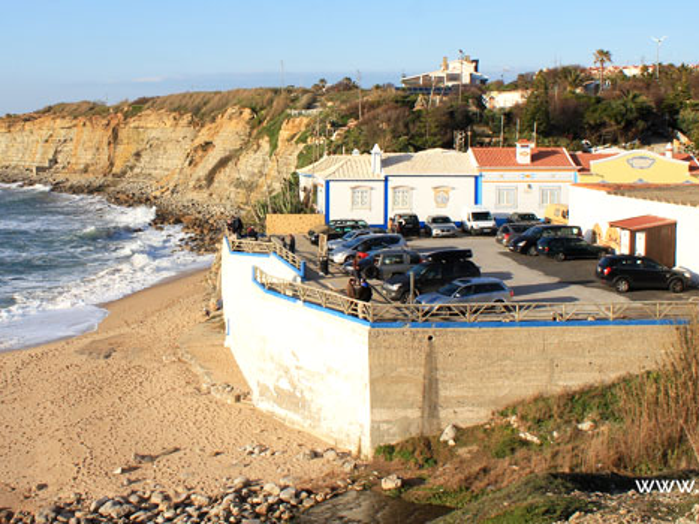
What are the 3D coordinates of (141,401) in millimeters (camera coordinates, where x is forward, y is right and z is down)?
(21687, -5217, 3520)

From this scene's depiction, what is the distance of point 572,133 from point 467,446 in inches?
1625

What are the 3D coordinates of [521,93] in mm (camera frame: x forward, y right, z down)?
(67503, 12644, -12520)

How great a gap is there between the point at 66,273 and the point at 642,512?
33.0m

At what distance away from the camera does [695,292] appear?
22649mm

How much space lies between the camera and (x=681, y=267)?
2416 centimetres

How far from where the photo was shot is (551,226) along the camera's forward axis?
29.1m

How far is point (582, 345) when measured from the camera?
17662 mm

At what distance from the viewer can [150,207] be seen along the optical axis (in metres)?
69.2

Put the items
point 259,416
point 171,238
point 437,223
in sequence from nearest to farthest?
point 259,416 < point 437,223 < point 171,238

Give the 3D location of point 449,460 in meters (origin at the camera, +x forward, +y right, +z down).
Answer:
(16.75, 1.84, 3.69)

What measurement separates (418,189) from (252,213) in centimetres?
1106

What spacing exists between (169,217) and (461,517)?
4983 cm

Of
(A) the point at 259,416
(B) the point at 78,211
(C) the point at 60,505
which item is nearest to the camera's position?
(C) the point at 60,505

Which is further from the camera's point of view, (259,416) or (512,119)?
(512,119)

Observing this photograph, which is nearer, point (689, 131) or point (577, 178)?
point (577, 178)

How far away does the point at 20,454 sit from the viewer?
18615mm

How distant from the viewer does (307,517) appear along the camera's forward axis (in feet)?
49.6

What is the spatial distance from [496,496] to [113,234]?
4326cm

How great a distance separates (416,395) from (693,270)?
10093mm

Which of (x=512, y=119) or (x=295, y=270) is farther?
(x=512, y=119)

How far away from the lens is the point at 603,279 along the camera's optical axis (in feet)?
75.6

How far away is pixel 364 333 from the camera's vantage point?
55.8 feet
